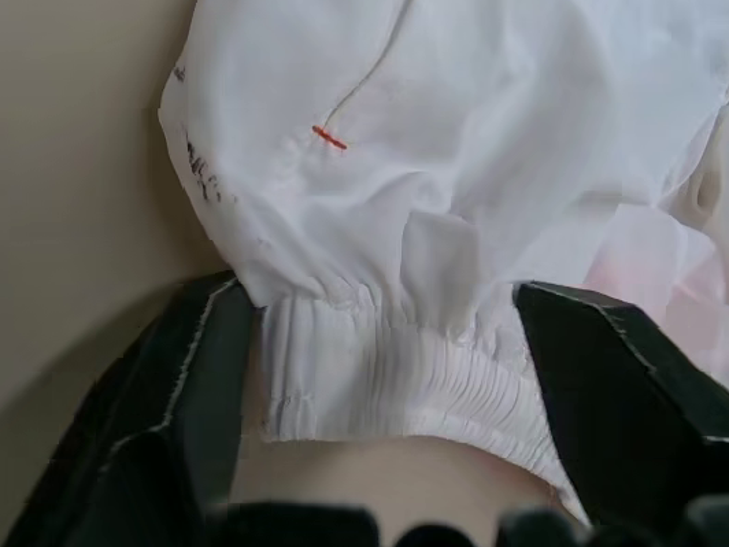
[request] The point at (685, 402) vs the point at (285, 384): is the first one nearer the camera?
[reply] yes
[request] whats closer to the camera the point at (126, 274) or the gathered elastic waistband at pixel (402, 370)
[reply] the point at (126, 274)
[request] quick q: the point at (587, 159) farther from cam than the point at (292, 210)?
[reply] yes
[request] Distance of the point at (126, 274) relative to the gathered elastic waistband at pixel (402, 370)?
[reply] roughly 5.3 cm
[request] Is the point at (163, 66) nearer than 3.8 cm to the camera or not?
[reply] no
[request] i need the depth for the point at (496, 353)
[reply] roughly 12.2 cm
[request] Can you measure the point at (587, 159) to the point at (285, 384)?
[reply] roughly 8.9 cm
